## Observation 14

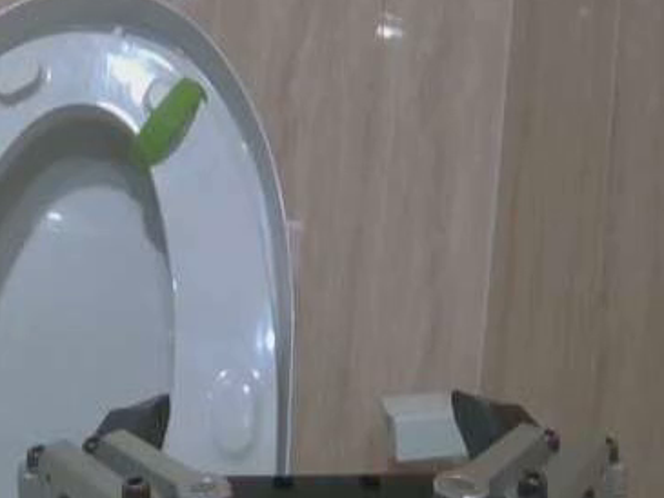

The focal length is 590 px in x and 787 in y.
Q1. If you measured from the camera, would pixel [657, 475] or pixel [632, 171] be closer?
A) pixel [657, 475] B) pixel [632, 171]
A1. A

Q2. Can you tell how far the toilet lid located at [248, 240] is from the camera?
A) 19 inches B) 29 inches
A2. A

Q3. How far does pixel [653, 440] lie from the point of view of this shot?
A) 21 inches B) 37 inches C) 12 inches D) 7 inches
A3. A

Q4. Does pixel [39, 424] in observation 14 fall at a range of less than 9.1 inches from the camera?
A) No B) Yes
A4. A

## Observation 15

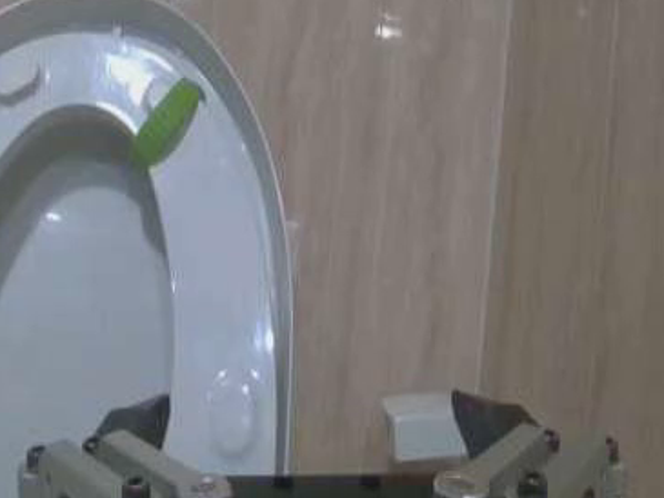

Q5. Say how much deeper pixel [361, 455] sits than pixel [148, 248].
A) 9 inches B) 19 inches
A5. A

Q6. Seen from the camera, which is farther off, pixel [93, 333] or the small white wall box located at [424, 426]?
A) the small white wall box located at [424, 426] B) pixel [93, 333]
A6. A

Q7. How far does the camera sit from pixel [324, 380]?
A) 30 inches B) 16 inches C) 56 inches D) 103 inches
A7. A

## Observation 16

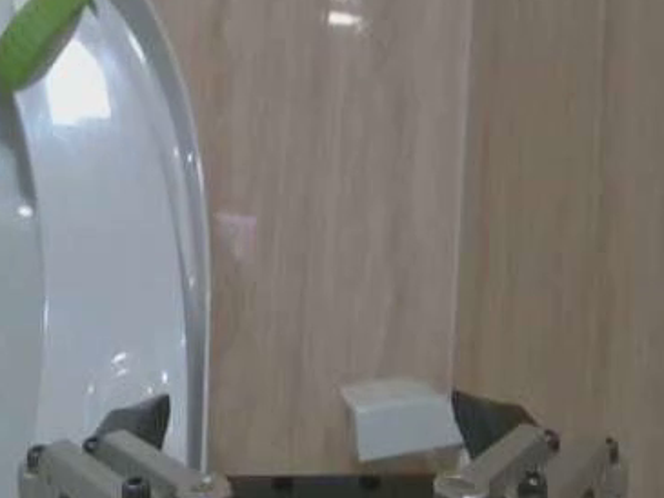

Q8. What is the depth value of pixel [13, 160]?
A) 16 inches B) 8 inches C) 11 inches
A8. A

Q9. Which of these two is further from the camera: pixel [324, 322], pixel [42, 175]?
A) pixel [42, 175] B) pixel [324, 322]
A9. B

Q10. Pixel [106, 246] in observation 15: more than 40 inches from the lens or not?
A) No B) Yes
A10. A

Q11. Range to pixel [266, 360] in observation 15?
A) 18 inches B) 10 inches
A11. A

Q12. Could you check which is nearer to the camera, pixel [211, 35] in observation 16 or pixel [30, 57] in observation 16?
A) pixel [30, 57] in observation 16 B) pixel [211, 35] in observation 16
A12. A

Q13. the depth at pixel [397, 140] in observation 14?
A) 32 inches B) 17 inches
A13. A

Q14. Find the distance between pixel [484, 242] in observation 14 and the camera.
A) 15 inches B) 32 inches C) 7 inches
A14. B

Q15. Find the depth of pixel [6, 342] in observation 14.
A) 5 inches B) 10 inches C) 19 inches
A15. C

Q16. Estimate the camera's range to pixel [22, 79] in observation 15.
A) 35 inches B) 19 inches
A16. B

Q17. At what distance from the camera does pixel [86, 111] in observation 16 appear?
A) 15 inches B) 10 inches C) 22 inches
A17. A

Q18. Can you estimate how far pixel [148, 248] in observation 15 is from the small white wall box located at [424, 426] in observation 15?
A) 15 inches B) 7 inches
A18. A

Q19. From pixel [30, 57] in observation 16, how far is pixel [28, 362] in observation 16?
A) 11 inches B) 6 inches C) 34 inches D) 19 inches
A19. B

